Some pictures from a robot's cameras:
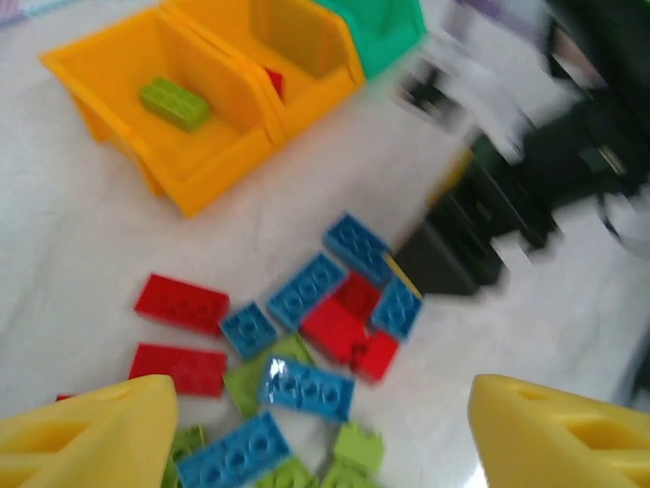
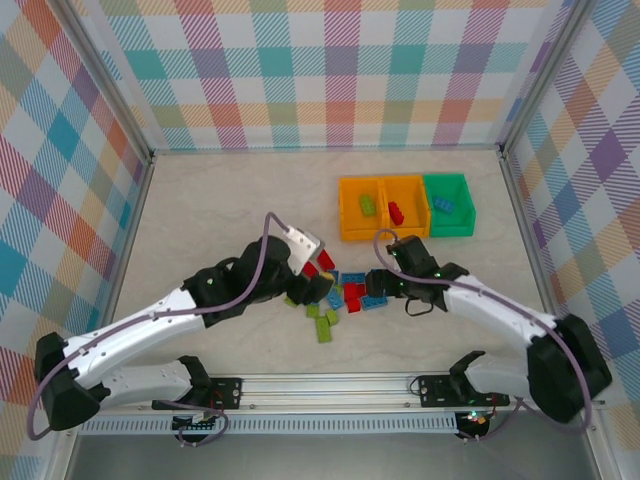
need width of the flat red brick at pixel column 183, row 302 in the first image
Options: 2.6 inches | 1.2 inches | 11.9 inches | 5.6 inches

1.2 inches

